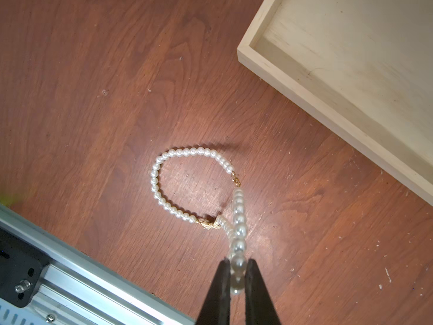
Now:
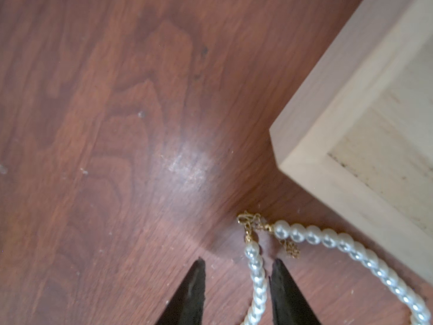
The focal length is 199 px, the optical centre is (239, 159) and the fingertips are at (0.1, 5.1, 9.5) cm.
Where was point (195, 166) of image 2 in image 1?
[205, 83]
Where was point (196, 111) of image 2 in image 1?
[206, 55]
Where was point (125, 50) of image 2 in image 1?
[176, 29]
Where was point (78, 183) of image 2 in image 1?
[145, 97]
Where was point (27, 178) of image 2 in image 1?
[117, 97]
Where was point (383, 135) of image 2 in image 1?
[285, 59]
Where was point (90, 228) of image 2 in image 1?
[147, 125]
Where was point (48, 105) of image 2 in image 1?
[137, 56]
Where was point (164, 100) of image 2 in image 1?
[192, 51]
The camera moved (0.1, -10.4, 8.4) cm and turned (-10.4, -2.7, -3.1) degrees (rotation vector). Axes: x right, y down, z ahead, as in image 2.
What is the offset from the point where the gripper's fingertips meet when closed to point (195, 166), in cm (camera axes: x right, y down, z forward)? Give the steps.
Same point in image 1: (205, 83)
Lens distortion: small, but non-square pixels can throw off triangulation
Depth by eye ~ 9.0 cm
Right of the camera = (x - centre x) * depth / focal length = (195 - 239) * 9.0 / 199 = -2.0 cm
Down from the camera = (y - centre y) * depth / focal length = (166 - 159) * 9.0 / 199 = 0.3 cm
Offset = (right, down, depth) - fingertips = (-2.0, 0.3, 9.0) - (0.1, 5.1, 9.5) = (-2.1, -4.8, -0.5) cm
Between the fingers? no
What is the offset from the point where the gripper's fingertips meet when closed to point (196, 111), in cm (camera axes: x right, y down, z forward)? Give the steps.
Same point in image 1: (206, 55)
Lens distortion: small, but non-square pixels can throw off triangulation
Depth by eye ~ 8.2 cm
Right of the camera ~ -1.8 cm
Down from the camera ~ -1.8 cm
Offset = (right, down, depth) - fingertips = (-1.8, -1.8, 8.2) - (0.1, 5.1, 9.5) = (-1.9, -6.9, -1.3) cm
Between the fingers? no
